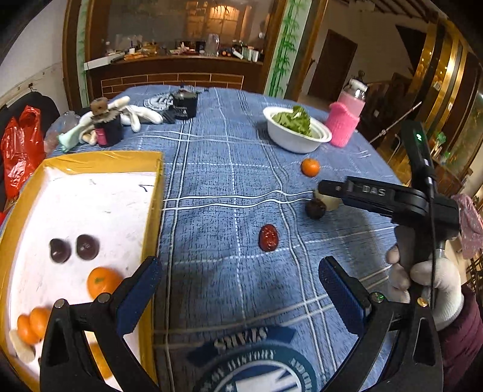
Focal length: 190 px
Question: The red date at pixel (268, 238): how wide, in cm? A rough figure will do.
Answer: Around 2 cm, I'd say.

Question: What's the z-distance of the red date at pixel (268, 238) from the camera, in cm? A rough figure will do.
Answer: The camera is 19 cm from the red date at pixel (268, 238).

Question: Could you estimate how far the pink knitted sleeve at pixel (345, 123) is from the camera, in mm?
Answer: 371 mm.

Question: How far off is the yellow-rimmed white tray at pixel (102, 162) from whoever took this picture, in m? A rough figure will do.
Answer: I'd say 0.20 m.

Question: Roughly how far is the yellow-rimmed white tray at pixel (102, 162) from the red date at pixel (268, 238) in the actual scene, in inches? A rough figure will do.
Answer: Straight line: 10 in.

